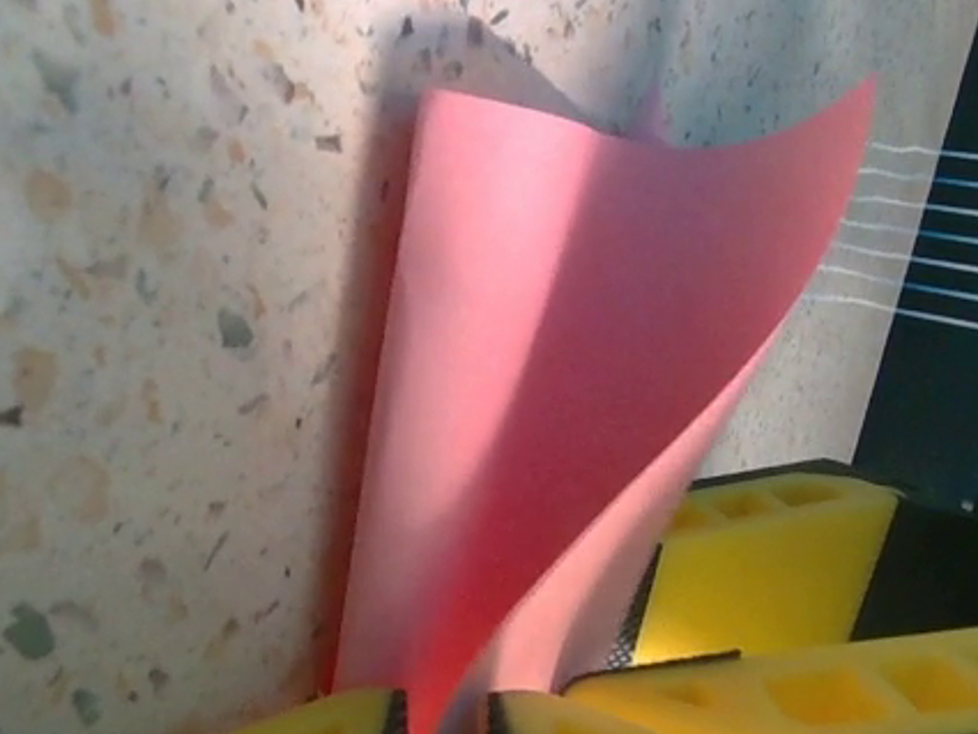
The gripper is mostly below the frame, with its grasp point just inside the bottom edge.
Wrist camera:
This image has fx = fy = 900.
Would moving the gripper 2 centimeters in its pointing direction leave it still before the pink paper sheet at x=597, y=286?
=> Yep
Which way should you move, and how far in each direction, so you point directly at the pink paper sheet, in cm?
=> right 1.7, up 3.6
